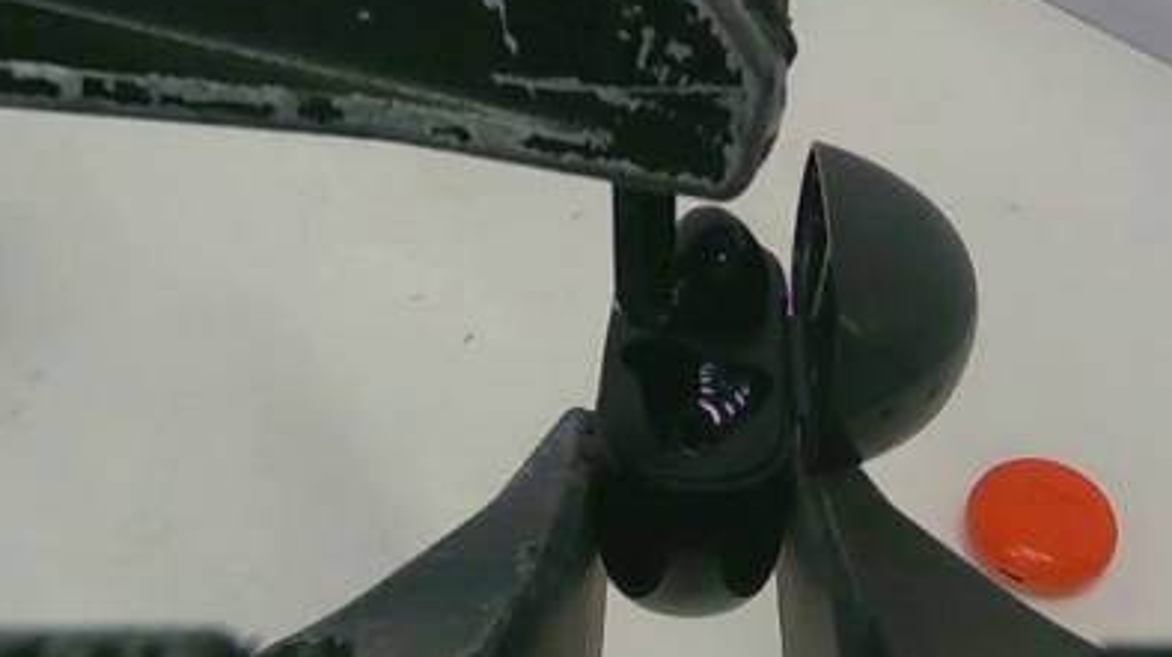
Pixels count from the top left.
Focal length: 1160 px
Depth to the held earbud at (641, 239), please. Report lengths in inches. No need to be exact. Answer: around 5 in
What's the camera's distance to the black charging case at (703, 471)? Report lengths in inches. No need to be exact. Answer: around 4 in
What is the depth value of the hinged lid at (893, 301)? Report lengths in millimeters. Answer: around 112 mm
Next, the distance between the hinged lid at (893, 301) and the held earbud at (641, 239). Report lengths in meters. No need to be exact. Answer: around 0.03 m
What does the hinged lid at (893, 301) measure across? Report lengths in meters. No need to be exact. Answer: around 0.02 m
